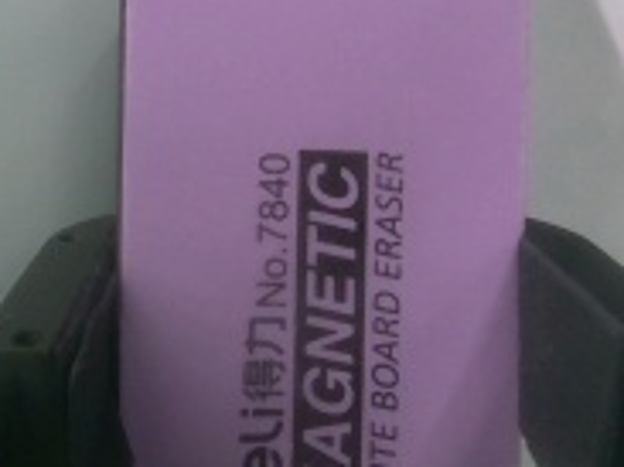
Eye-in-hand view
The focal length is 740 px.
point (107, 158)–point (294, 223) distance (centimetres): 6.5
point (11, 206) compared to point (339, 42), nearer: point (339, 42)
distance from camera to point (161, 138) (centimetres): 7.8
